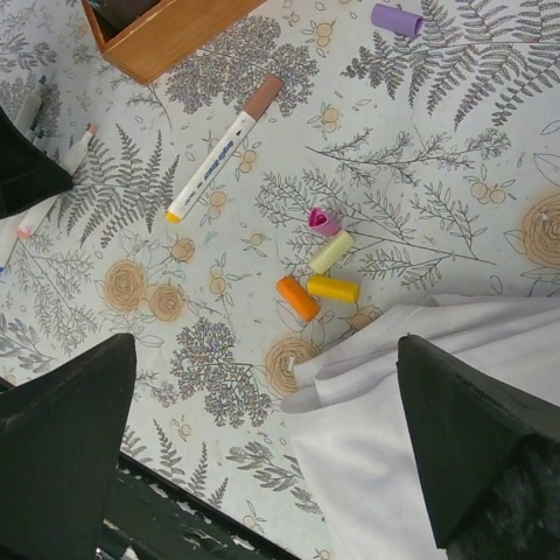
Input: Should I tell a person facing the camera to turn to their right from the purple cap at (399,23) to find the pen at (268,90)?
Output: Yes.
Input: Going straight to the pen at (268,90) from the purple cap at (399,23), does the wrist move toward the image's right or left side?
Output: Left.
